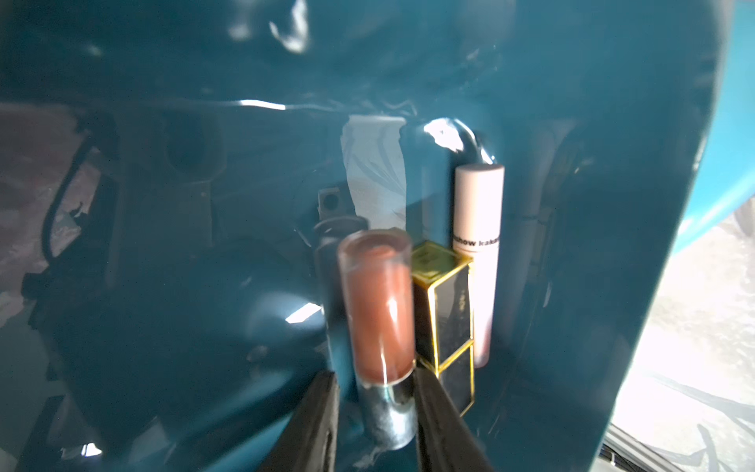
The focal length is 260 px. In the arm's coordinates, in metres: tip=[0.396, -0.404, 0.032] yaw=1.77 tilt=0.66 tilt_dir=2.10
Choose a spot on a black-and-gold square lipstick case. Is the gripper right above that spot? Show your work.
Black-and-gold square lipstick case: at (448, 310)
Going straight down, the gripper lands at: (375, 384)
Offset right in the image ≈ 0.026 m
Offset up in the image ≈ 0.023 m
Image right, in the arm's axes = (cos(yaw), sin(yaw)) = (cos(1.77), sin(1.77)) = (-0.198, 0.980)
Image up, in the arm's axes = (-sin(yaw), cos(yaw)) = (-0.980, -0.198)
Move = offset right × image right + offset up × image up = 0.026 × (-0.198, 0.980) + 0.023 × (-0.980, -0.198) = (-0.028, 0.021) m
New position = tip + move = (0.396, -0.404) + (-0.028, 0.021) = (0.368, -0.383) m
Distance to move = √((-0.028)² + 0.021²) = 0.035 m
Lined up (within 0.02 m)? 0.035 ≥ 0.02, so no
